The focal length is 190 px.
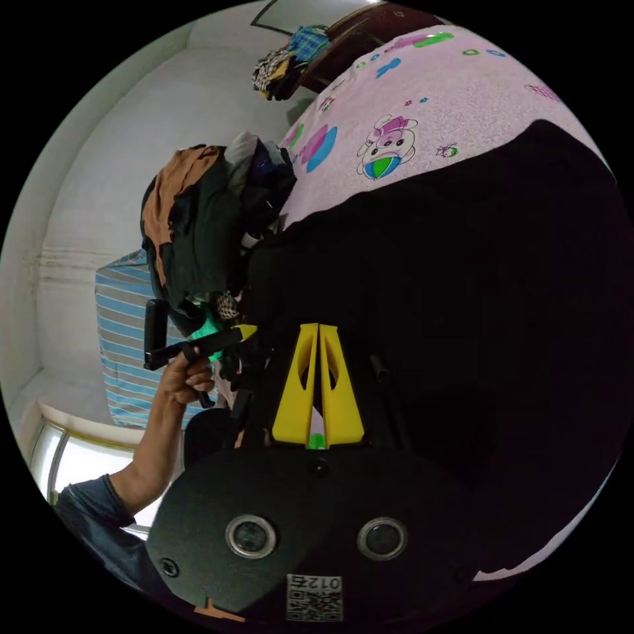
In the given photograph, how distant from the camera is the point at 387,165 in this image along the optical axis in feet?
0.61

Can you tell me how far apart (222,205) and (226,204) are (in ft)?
0.04

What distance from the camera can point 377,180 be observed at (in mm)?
203

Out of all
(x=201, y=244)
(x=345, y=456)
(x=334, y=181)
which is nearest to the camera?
(x=345, y=456)

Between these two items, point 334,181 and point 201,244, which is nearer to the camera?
point 334,181

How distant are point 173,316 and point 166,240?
31.5 centimetres

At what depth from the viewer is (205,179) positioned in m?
0.39

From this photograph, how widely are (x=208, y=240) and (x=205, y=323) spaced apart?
1.445 ft

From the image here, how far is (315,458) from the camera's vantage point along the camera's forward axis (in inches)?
1.85

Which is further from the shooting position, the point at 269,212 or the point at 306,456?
the point at 269,212

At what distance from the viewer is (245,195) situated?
0.46 meters

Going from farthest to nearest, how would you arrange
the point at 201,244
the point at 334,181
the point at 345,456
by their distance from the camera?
the point at 201,244 > the point at 334,181 > the point at 345,456

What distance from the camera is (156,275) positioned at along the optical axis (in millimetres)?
610

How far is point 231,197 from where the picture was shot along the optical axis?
1.347 feet

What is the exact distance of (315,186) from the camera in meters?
0.36

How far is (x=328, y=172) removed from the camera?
31.6cm

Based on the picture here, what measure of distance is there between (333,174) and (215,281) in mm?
402

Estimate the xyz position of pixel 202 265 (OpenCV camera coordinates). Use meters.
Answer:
(-0.312, -0.159, 0.444)

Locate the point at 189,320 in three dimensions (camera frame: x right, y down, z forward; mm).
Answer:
(-524, -12, 673)

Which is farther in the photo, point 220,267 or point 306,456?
point 220,267

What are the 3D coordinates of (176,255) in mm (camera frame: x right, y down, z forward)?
(-445, -218, 471)

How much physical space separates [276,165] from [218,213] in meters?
0.28

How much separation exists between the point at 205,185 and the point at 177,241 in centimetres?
18.6
